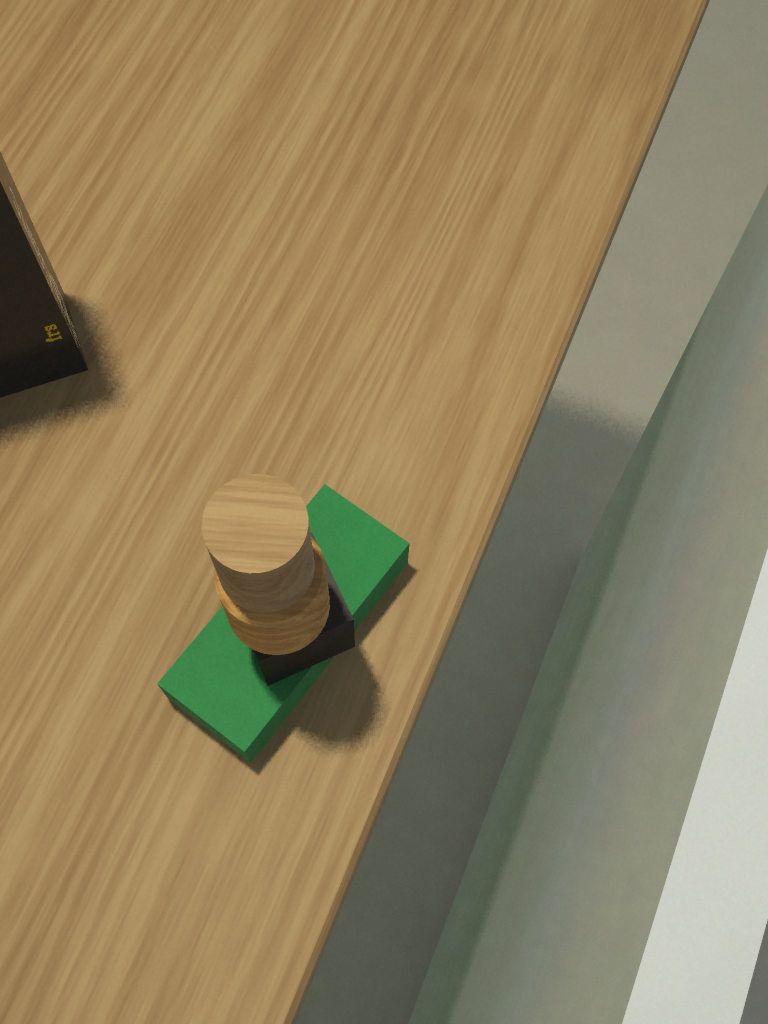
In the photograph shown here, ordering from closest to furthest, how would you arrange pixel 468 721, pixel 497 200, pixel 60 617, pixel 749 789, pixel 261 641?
pixel 749 789
pixel 261 641
pixel 60 617
pixel 497 200
pixel 468 721

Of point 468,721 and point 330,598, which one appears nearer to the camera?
point 330,598

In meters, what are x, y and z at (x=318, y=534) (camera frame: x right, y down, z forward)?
(-0.022, 0.008, 0.382)

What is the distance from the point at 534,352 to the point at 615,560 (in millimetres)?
279

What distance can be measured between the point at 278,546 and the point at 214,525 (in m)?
0.017

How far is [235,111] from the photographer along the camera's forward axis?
474 mm

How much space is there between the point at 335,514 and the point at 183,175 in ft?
0.556

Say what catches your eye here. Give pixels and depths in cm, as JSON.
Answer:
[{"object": "cylinder", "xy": [259, 542], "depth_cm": 28.1}]

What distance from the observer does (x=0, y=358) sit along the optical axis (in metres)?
0.400

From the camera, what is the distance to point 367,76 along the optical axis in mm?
482

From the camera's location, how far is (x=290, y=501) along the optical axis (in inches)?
11.22

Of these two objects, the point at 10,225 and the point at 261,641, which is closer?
the point at 261,641

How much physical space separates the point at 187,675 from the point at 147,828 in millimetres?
51

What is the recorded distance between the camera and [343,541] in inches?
15.01

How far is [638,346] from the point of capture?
1296 millimetres

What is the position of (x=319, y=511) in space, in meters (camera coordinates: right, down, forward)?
(-0.022, 0.000, 0.385)

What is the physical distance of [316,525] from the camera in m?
0.383

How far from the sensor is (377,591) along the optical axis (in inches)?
15.10
